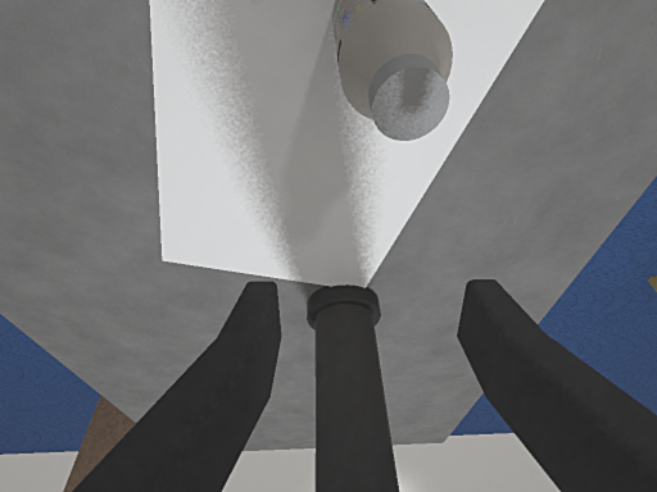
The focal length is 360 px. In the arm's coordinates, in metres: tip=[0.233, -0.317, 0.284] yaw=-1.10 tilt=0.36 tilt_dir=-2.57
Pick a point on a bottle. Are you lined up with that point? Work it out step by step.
Bottle: at (394, 64)
Spot straight below the gripper: (334, 48)
Gap right in the picture ≈ 0.018 m
Gap up in the picture ≈ 0.030 m, ignoring height (the point only appears below the landing spot because of the viewpoint)
Picture right, in the arm's axes = (cos(yaw), sin(yaw)) = (cos(-1.10), sin(-1.10)) = (0.454, -0.891)
Picture up, in the arm's axes = (-sin(yaw), cos(yaw)) = (0.891, 0.454)
Move = gap right · picture right + gap up · picture up = 0.018 · (0.454, -0.891) + 0.030 · (0.891, 0.454) = (0.035, -0.002) m
Target = tip + move = (0.233, -0.317) + (0.035, -0.002) = (0.268, -0.319) m
Length of the move = √(0.035² + (-0.002)²) = 0.035 m
Lined up (within 0.02 m)? 0.035 ≥ 0.02, so no
